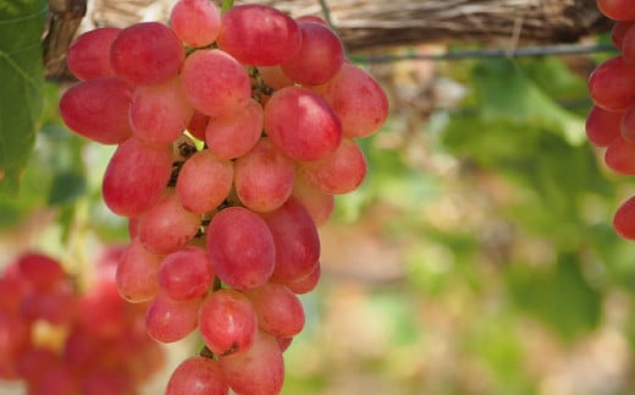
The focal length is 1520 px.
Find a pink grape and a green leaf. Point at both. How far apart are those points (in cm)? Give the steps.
Pink grape: at (293, 241), depth ≈ 43.9 cm
Green leaf: at (522, 100), depth ≈ 67.7 cm
Difference across the image ≈ 11.3 cm
Depth difference = 67.7 - 43.9 = 23.8 cm
Straight-line distance = √(difference across the image² + depth difference²) = √(11.3² + 23.8²) = 26.3 cm
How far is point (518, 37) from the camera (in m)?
0.58
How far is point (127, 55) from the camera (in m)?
0.43
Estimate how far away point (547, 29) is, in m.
0.57
